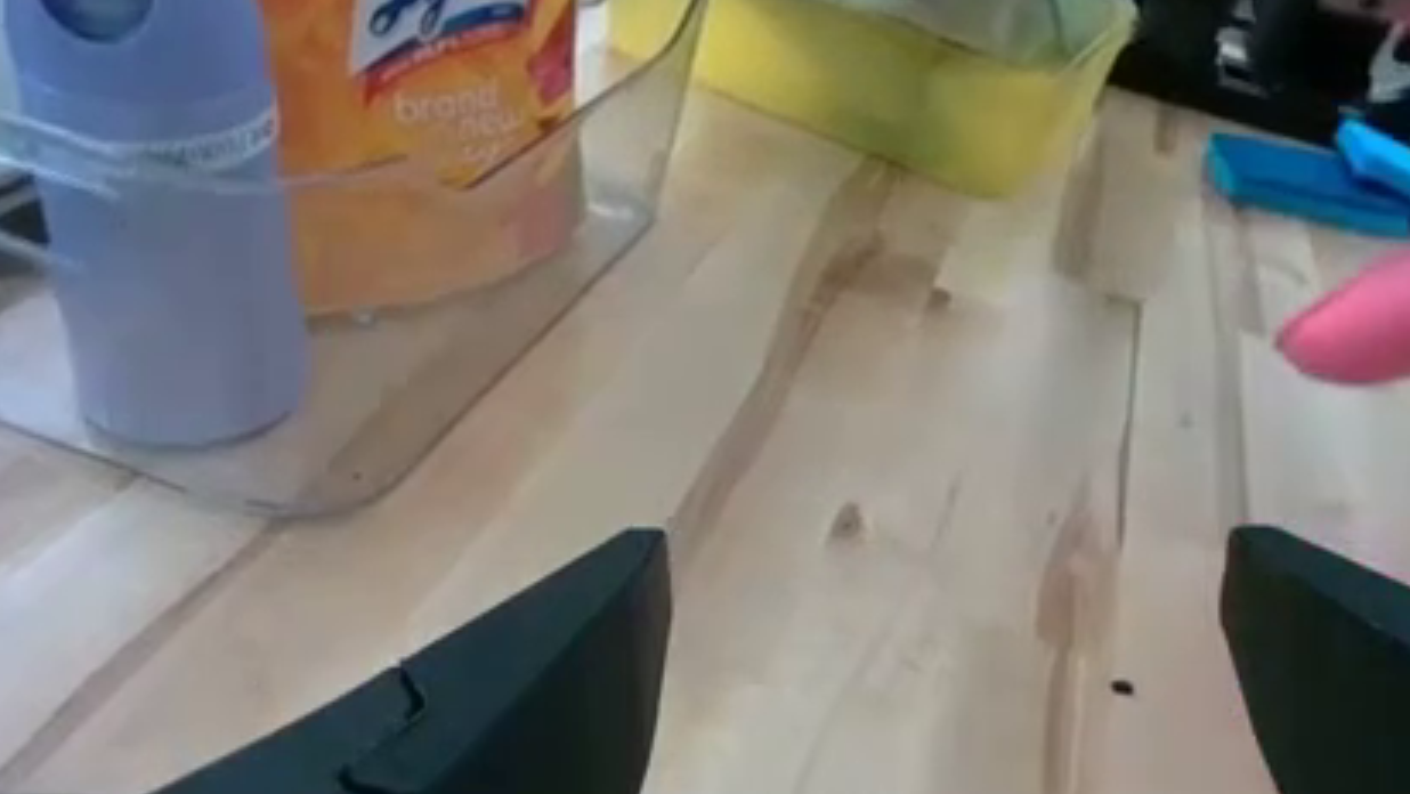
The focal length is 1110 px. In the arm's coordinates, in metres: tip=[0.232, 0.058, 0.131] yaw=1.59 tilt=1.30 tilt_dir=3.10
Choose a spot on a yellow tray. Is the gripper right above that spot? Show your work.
Yellow tray: at (963, 114)
Where the gripper would land: below the image
Error right in the image ~ 0.064 m
Error up in the image ~ 0.415 m
Image right, in the arm's axes = (cos(yaw), sin(yaw)) = (cos(1.59), sin(1.59)) = (-0.019, 1.000)
Image up, in the arm's axes = (-sin(yaw), cos(yaw)) = (-1.000, -0.019)
Move = error right * image right + error up * image up = 0.064 * (-0.019, 1.000) + 0.415 * (-1.000, -0.019) = (-0.416, 0.056) m
New position = tip + move = (0.232, 0.058) + (-0.416, 0.056) = (-0.184, 0.114) m
Distance to move = sqrt((-0.416)**2 + 0.056**2) = 0.420 m
Lined up (within 0.02 m)? 0.420 >= 0.02, so no
